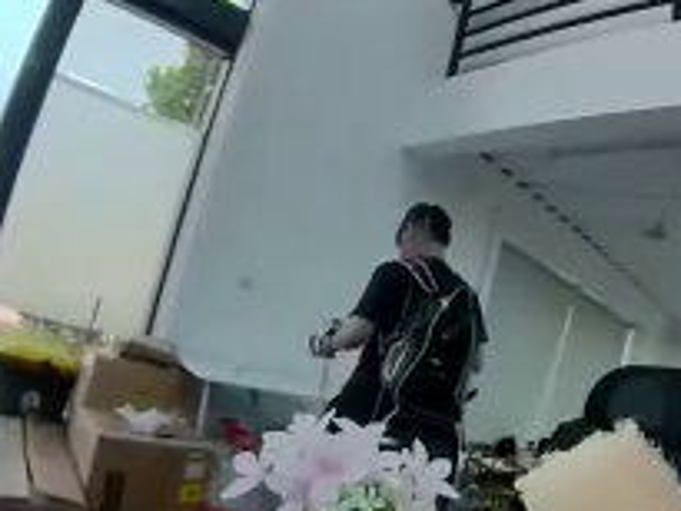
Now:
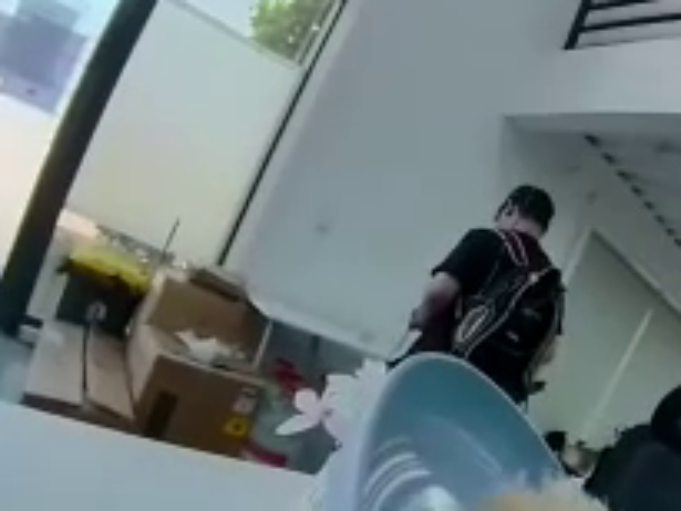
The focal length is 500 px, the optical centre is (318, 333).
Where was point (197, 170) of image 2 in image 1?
[112, 244]
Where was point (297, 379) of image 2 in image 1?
[242, 436]
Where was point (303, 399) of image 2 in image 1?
[242, 462]
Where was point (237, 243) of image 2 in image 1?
[161, 311]
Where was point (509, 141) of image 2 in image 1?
[410, 171]
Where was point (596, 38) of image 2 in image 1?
[475, 61]
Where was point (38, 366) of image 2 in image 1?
out of view
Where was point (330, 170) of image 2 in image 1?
[242, 226]
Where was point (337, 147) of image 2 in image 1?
[245, 202]
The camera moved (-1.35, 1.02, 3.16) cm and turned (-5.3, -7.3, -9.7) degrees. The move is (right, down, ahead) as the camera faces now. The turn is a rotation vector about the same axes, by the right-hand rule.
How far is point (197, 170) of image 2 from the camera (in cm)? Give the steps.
Match in image 1: (112, 244)
Lens distortion: too large to triangulate
Estimated depth: about 260.1 cm
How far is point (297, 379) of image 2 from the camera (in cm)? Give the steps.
Match in image 1: (242, 436)
Lens distortion: small
With the camera's turn undone = (242, 436) rotated by (5.3, 7.3, 9.7) degrees = (295, 379)
Parallax in x = 295 - 297 = -2 px, too small to triangulate
Estimated depth: about 224.8 cm
